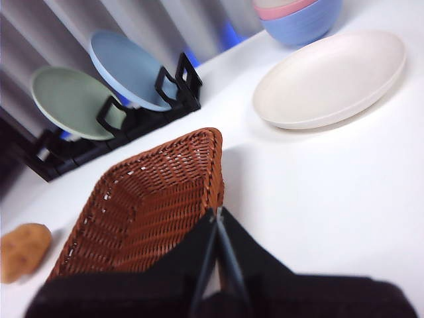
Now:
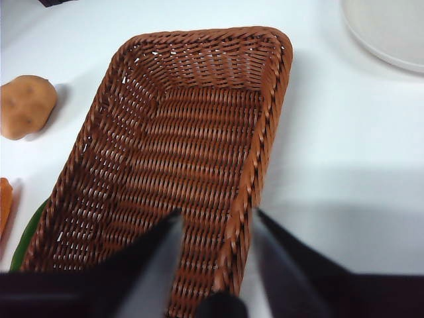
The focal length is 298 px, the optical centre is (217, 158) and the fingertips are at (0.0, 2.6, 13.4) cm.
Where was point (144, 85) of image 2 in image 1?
[123, 199]
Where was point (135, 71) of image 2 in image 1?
[115, 190]
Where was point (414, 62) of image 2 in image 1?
[307, 121]
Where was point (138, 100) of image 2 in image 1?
[118, 211]
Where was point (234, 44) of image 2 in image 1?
[184, 146]
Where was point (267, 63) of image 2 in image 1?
[209, 150]
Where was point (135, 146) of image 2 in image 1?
[116, 247]
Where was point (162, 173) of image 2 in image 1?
[141, 260]
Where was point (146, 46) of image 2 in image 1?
[122, 168]
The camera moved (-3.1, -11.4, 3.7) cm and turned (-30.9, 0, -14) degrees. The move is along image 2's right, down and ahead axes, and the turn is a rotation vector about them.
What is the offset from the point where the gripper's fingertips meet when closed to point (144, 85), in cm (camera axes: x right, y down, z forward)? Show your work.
Same point in image 1: (123, 199)
Lens distortion: small
Without the rotation = (123, 199) rotated by (30.9, 0, 14) degrees = (127, 5)
Disparity in y = 5 − 85 = -80 px
Pixels from centre = 5 − 158 = -153 px
Depth = (focal length × move down − pixels from centre × move ahead) / disparity = (298 × (-11.4) − (-153) × 3.7) / (-80) = (-3397.2 − (-566.1)) / (-80) = -2831.1 / (-80) = 35.4 cm
Right of the camera = (x − centre x) × depth / focal length = (144 − 217) × 35.4 / 298 = -8.7 cm
Down from the camera = (y − centre y) × depth / focal length = (85 − 158) × 35.4 / 298 = -8.7 cm
From the fingertips = (right, down, depth) − fingertips = (-8.7, -8.7, 35.4) − (0.0, 2.6, 13.4) = (-8.7, -11.3, 22.0) cm
Would the fingertips close on that exact spot? no
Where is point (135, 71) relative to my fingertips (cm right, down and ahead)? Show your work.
Same point in image 1: (115, 190)
Lens distortion: small
Without the rotation = (115, 190) rotated by (30.9, 0, 14) degrees = (119, -8)
Disparity in y = -8 − 71 = -79 px
Pixels from centre = -8 − 158 = -166 px
Depth = (focal length × move down − pixels from centre × move ahead) / disparity = (298 × (-11.4) − (-166) × 3.7) / (-79) = (-3397.2 − (-614.2)) / (-79) = -2783 / (-79) = 35.2 cm
Right of the camera ≈ -9.6 cm
Down from the camera ≈ -10.2 cm
From the fingertips = (right, down, depth) − fingertips = (-9.6, -10.2, 35.2) − (0.0, 2.6, 13.4) = (-9.6, -12.8, 21.8) cm
Would the fingertips close on that exact spot? no
